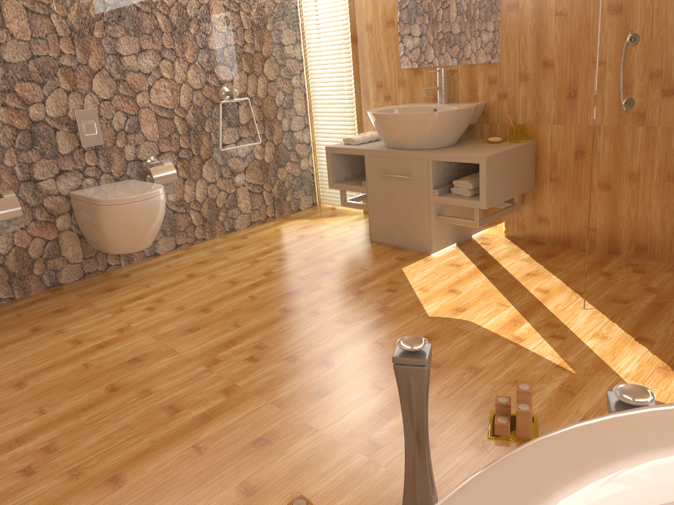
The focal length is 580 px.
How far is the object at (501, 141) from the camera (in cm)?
322.3
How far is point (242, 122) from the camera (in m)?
3.720
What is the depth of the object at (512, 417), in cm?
171.6
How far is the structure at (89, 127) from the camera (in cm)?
321.5
